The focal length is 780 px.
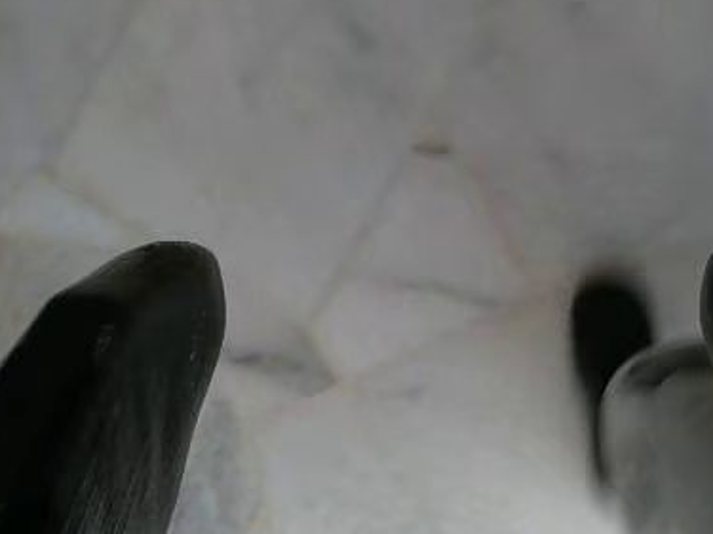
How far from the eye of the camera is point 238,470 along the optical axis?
0.754 metres

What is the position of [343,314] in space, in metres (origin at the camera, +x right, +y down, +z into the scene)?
(-0.012, 0.044, 0.724)

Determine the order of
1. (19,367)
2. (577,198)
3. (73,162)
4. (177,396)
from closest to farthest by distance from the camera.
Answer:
(19,367) < (177,396) < (577,198) < (73,162)

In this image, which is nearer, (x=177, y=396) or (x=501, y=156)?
(x=177, y=396)

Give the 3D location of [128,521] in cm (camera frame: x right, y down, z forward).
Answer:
(-2.1, 2.3, 7.4)

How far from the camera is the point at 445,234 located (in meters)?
0.697

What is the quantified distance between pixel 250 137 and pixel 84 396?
71.6 cm

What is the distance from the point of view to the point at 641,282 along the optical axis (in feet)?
2.149

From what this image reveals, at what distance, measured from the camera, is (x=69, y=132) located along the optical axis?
0.841 metres

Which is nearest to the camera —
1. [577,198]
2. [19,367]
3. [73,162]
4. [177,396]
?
[19,367]

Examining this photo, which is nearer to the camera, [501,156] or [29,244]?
[501,156]

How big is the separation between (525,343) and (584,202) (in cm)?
13.5

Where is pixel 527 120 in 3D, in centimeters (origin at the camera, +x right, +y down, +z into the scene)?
(15.3, -13.1, 67.8)

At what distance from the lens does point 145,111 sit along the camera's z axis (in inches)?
32.11

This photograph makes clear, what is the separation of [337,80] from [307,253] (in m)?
0.168

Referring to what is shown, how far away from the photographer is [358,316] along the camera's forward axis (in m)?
0.720

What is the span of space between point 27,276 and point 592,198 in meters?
0.586

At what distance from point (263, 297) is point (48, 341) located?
67.9 cm

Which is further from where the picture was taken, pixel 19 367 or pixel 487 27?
pixel 487 27

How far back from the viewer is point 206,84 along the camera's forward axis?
792mm

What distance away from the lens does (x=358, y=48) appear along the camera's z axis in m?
0.727

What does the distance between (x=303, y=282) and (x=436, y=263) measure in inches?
5.05

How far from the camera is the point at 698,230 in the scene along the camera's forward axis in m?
0.644
